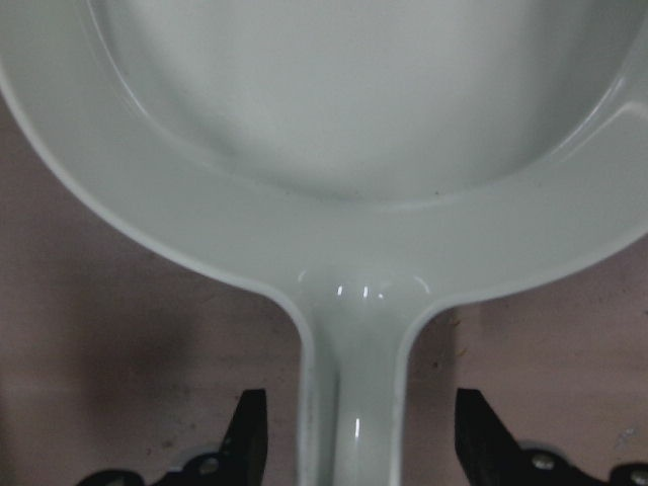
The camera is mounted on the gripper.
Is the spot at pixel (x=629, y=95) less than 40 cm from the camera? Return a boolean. true
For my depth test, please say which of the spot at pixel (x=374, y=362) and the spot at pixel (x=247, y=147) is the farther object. spot at pixel (x=247, y=147)
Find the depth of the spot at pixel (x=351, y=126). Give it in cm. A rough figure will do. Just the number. 18
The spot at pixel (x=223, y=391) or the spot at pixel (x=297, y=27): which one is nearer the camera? spot at pixel (x=297, y=27)
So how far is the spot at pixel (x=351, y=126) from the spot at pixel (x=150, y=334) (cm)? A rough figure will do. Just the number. 12
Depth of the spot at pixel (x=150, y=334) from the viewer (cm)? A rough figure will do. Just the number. 20
